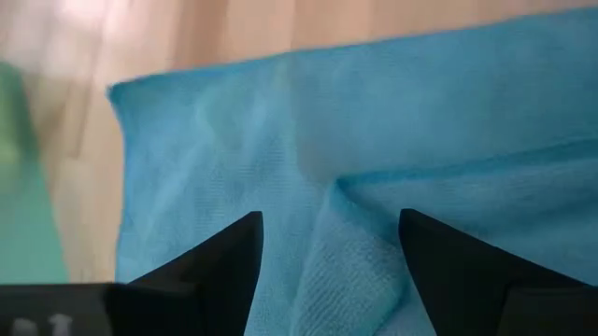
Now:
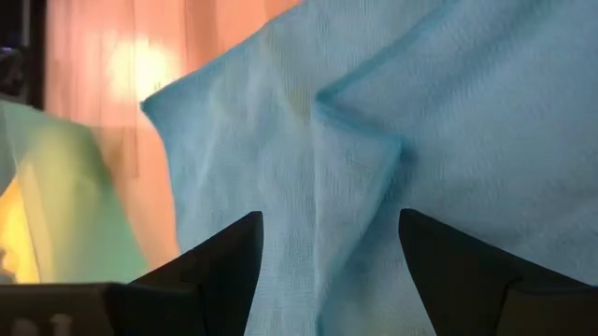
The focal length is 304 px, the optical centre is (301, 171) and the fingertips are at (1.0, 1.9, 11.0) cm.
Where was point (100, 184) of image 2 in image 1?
[22, 150]
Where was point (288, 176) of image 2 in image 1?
[275, 233]
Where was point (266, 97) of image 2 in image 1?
[269, 137]
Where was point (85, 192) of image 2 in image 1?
[3, 161]
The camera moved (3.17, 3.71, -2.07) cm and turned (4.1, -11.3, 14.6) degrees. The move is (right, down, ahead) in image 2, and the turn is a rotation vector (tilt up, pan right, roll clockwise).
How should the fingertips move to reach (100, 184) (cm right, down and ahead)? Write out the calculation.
Same point in image 1: (22, 150)
Lens distortion: small
With the camera's turn undone = (22, 150) rotated by (-4.1, 11.3, -14.6) degrees = (121, 228)
Disparity in y = 228 - 184 = 44 px
Pixels from centre = 228 - 171 = 57 px
Depth = (focal length * move down - pixels from centre * move ahead) / disparity = (304 * 3.71 - 57 * (-2.07)) / 44 = (1127.84 - (-117.99)) / 44 = 1245.83 / 44 = 28.3 cm
Right of the camera: about -19.0 cm
Down from the camera: about 1.3 cm
Offset = (right, down, depth) - fingertips = (-19.0, 1.3, 28.3) - (1.0, 1.9, 11.0) = (-20.0, -0.6, 17.3) cm
Would closing now pinch that exact spot? no
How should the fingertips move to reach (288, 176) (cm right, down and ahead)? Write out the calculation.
Same point in image 1: (275, 233)
Lens distortion: small
With the camera's turn undone = (275, 233) rotated by (-4.1, 11.3, -14.6) degrees = (354, 253)
Disparity in y = 253 - 176 = 77 px
Pixels from centre = 253 - 171 = 82 px
Depth = (focal length * move down - pixels from centre * move ahead) / disparity = (304 * 3.71 - 82 * (-2.07)) / 77 = (1127.84 - (-169.74)) / 77 = 1297.58 / 77 = 16.9 cm
Right of the camera = (x - centre x) * depth / focal length = (288 - 301) * 16.9 / 304 = -0.7 cm
Down from the camera = (y - centre y) * depth / focal length = (176 - 171) * 16.9 / 304 = 0.3 cm
Offset = (right, down, depth) - fingertips = (-0.7, 0.3, 16.9) - (1.0, 1.9, 11.0) = (-1.7, -1.6, 5.9) cm
Would closing now pinch that exact spot? no
